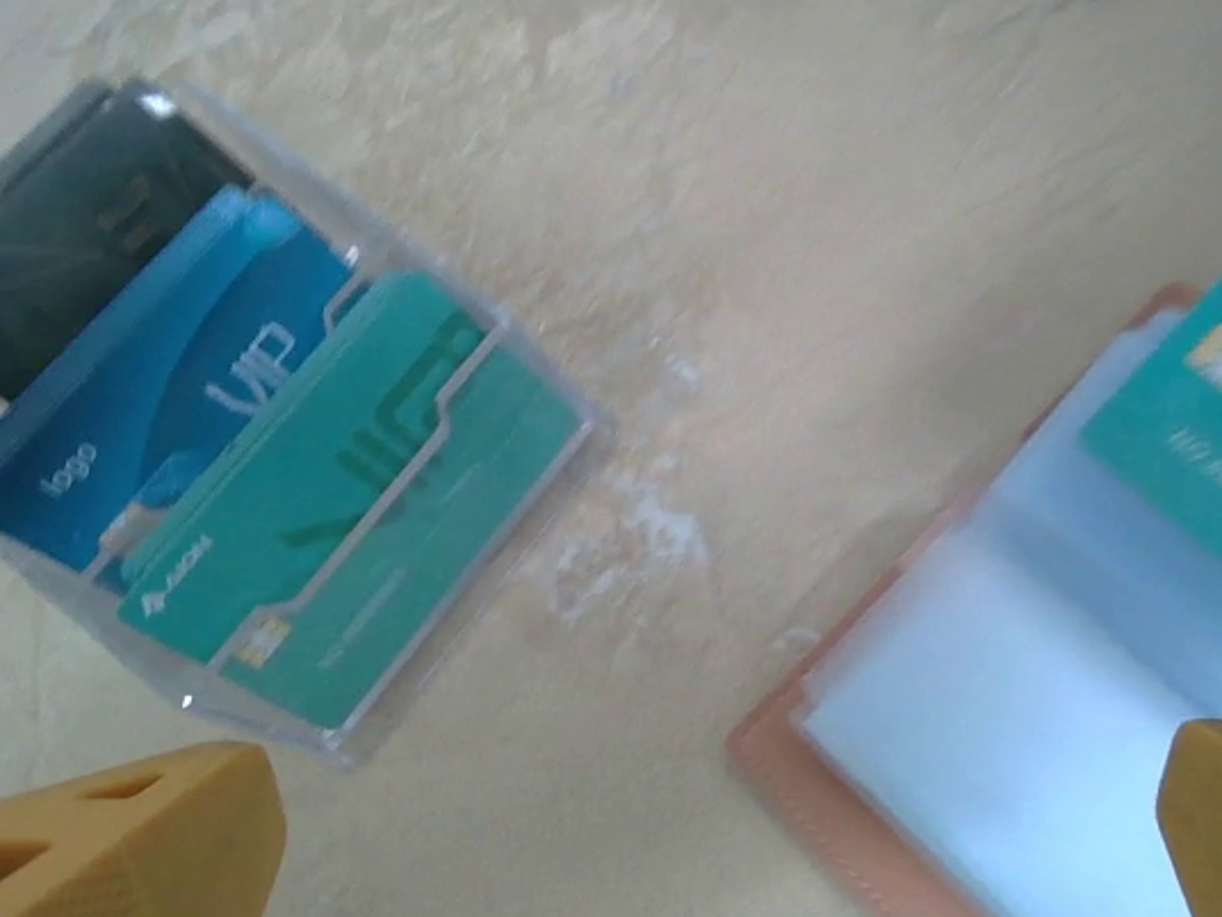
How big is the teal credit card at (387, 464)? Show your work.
True span ≈ 9.2 cm
Edge pixels: (220, 664), (495, 338)
Span in pixels = √((495 − 220)² + (664 − 338)²) = 426 px
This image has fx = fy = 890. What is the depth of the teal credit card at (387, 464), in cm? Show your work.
Distance from the camera = focal length × true span / span in pixels = 890 × 9.2 / 426 = 19.2 cm
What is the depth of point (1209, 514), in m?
0.146
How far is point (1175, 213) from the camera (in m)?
0.232
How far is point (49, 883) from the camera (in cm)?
6.5
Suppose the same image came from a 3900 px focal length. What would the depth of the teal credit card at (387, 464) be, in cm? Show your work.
Distance from the camera = focal length × true span / span in pixels = 3900 × 9.2 / 426 = 84.2 cm
